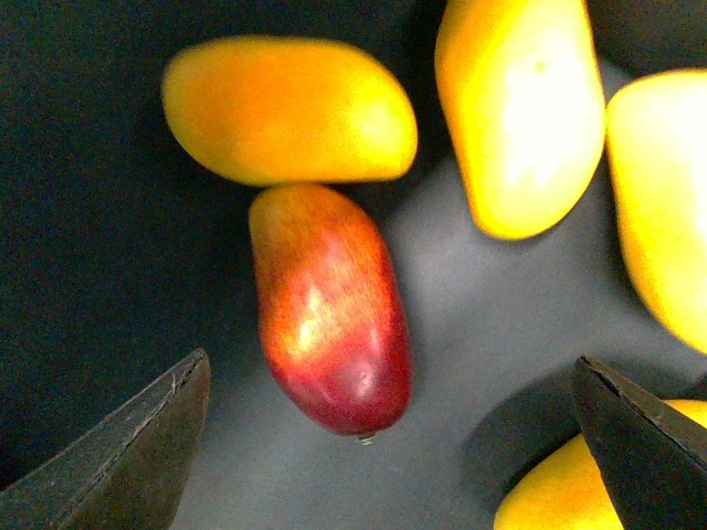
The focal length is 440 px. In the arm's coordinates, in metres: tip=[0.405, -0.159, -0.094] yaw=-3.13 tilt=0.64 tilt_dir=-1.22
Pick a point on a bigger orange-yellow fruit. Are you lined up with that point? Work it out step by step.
Bigger orange-yellow fruit: pixel (268, 110)
Spot straight below the gripper: (425, 334)
Gap right in the image ~ -0.059 m
Gap up in the image ~ 0.091 m
Image right, in the arm's axes = (cos(yaw), sin(yaw)) = (cos(-3.13), sin(-3.13)) = (-1.000, -0.012)
Image up, in the arm's axes = (-sin(yaw), cos(yaw)) = (0.012, -1.000)
Move = gap right * image right + gap up * image up = -0.059 * (-1.000, -0.012) + 0.091 * (0.012, -1.000) = (0.060, -0.090) m
Goal = tip + move = (0.405, -0.159) + (0.060, -0.090) = (0.465, -0.249) m
Length of the move = sqrt(0.060**2 + (-0.090)**2) = 0.108 m
Lined up (within 0.02 m)? 0.108 >= 0.02, so no
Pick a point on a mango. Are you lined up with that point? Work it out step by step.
Mango: pixel (519, 83)
Spot straight below the gripper: (425, 334)
Gap right in the image ~ 0.037 m
Gap up in the image ~ 0.097 m
Image right, in the arm's axes = (cos(yaw), sin(yaw)) = (cos(-3.13), sin(-3.13)) = (-1.000, -0.012)
Image up, in the arm's axes = (-sin(yaw), cos(yaw)) = (0.012, -1.000)
Move = gap right * image right + gap up * image up = 0.037 * (-1.000, -0.012) + 0.097 * (0.012, -1.000) = (-0.036, -0.097) m
Goal = tip + move = (0.405, -0.159) + (-0.036, -0.097) = (0.369, -0.256) m
Length of the move = sqrt((-0.036)**2 + (-0.097)**2) = 0.103 m
Lined up (within 0.02 m)? 0.103 >= 0.02, so no
